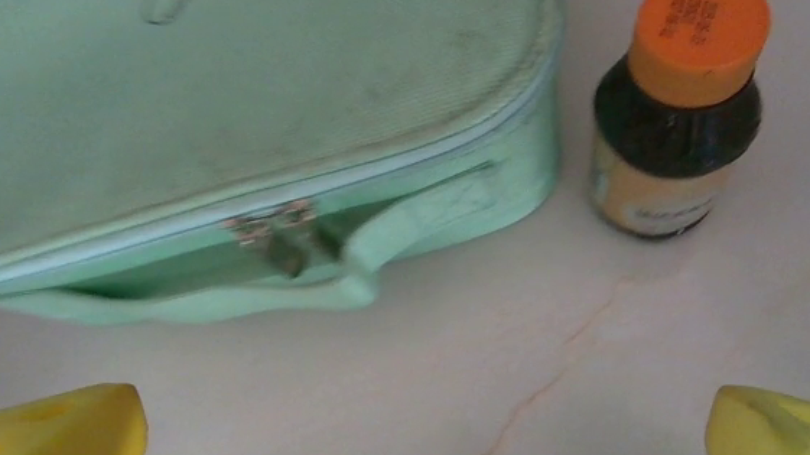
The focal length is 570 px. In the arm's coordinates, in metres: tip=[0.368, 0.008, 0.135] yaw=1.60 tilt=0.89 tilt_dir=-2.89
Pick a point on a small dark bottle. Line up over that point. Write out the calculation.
Small dark bottle: at (676, 103)
Going straight down, the gripper lands at: (511, 432)
Error right in the picture ≈ 0.054 m
Error up in the picture ≈ 0.074 m
Picture right, in the arm's axes = (cos(yaw), sin(yaw)) = (cos(1.60), sin(1.60)) = (-0.029, 1.000)
Picture up, in the arm's axes = (-sin(yaw), cos(yaw)) = (-1.000, -0.029)
Move = error right × picture right + error up × picture up = 0.054 × (-0.029, 1.000) + 0.074 × (-1.000, -0.029) = (-0.076, 0.052) m
Goal = tip + move = (0.368, 0.008) + (-0.076, 0.052) = (0.292, 0.060) m
Length of the move = √((-0.076)² + 0.052²) = 0.092 m
Already lined up (within 0.02 m)? 0.092 ≥ 0.02, so no
